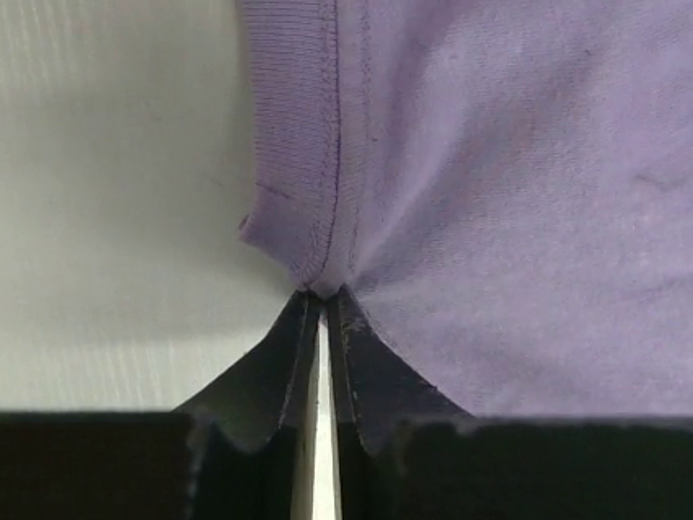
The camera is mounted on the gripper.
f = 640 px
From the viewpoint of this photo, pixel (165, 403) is 15.4 centimeters away.
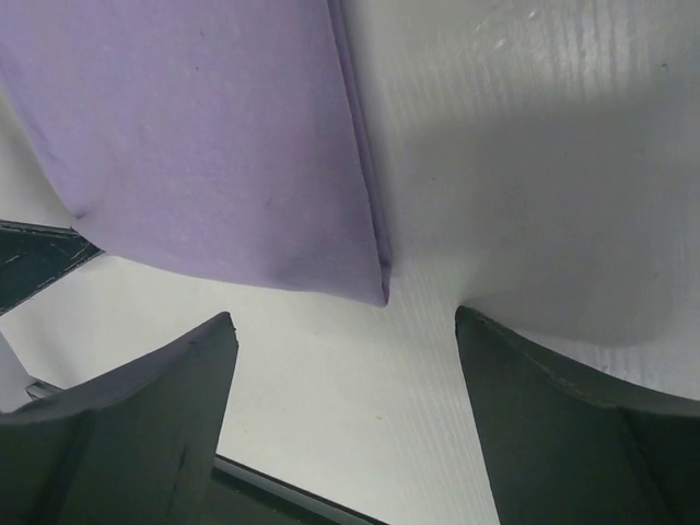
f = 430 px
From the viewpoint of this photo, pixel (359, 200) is 15.1 centimeters away.
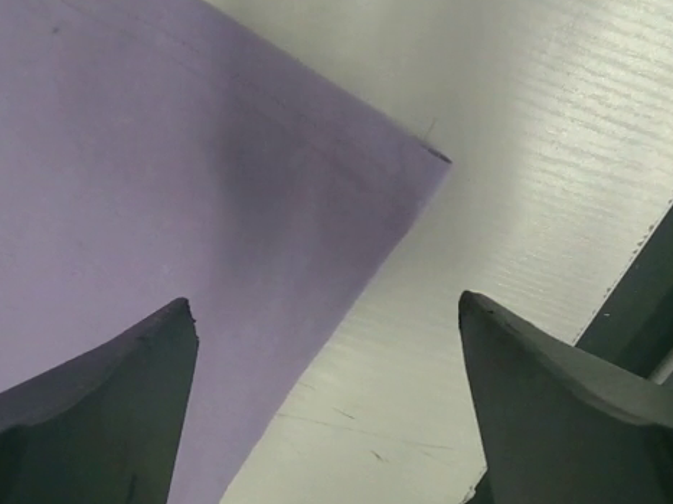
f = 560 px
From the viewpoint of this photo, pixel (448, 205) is 17.2 centimeters away.
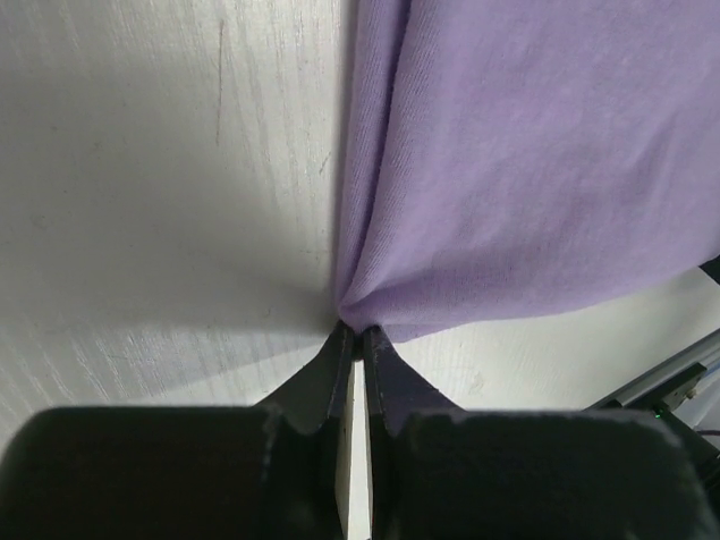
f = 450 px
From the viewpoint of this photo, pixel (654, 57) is 14.6 centimeters away.
